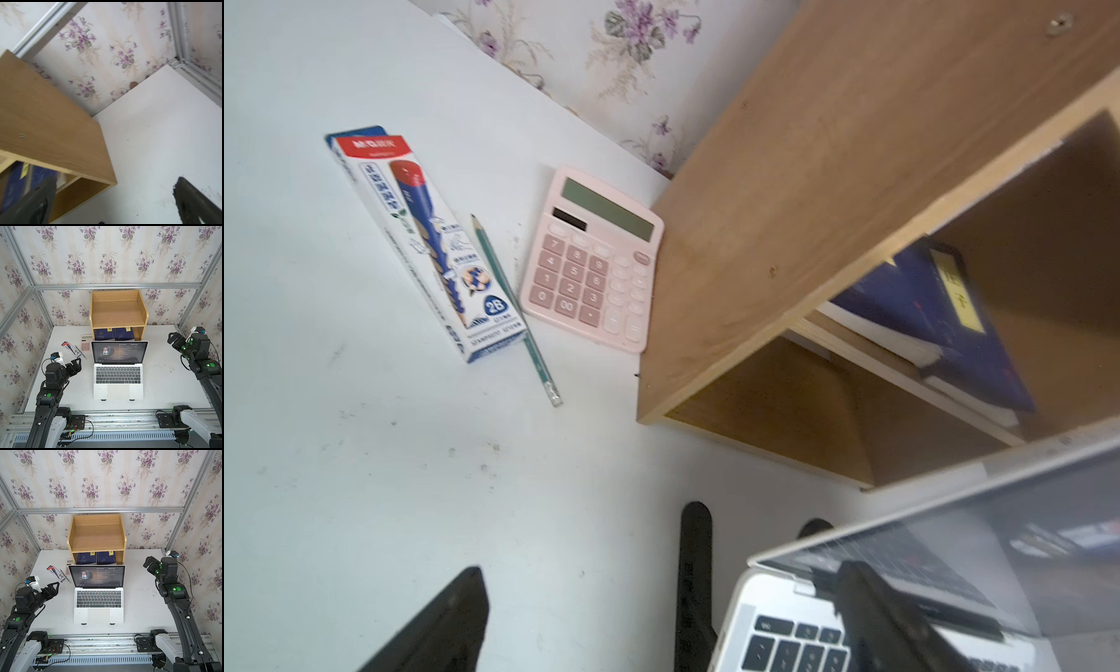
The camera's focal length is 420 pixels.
I'd like the distance from the camera to the green pencil located at <515, 307>. 33.7 centimetres.
Checking: how far is the spot at pixel <610, 389> from the green pencil located at <515, 307>? 10.0 centimetres.
Tell me how far into the scene the spot at pixel <610, 389> sits, measured from the camera. 36.0 centimetres.
